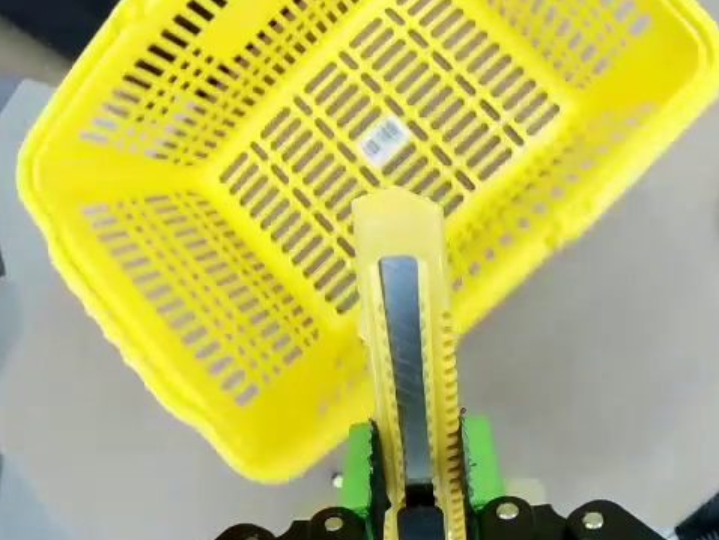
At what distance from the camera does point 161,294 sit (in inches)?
13.00

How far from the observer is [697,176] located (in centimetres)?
39.1

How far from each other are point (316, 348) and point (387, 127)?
184mm

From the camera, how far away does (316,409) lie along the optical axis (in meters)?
0.32

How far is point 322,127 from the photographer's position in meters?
0.45

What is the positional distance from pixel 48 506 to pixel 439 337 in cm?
67.3

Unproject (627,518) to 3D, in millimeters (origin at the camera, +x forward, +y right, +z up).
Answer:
(93, 54, -50)

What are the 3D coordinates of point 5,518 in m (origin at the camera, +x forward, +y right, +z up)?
(1.784, -1.512, -1.022)

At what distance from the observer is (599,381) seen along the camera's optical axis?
1.402 feet

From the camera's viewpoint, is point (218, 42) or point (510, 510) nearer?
point (510, 510)

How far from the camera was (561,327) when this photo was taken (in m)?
0.43

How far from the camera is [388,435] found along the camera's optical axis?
0.13 meters

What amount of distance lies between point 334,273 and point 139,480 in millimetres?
324

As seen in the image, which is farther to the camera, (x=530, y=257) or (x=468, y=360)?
(x=468, y=360)

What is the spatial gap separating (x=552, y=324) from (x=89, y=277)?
34.9cm

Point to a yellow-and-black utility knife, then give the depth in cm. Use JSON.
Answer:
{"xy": [403, 303], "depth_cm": 12.1}

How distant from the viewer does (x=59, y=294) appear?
522 millimetres

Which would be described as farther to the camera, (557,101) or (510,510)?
(557,101)
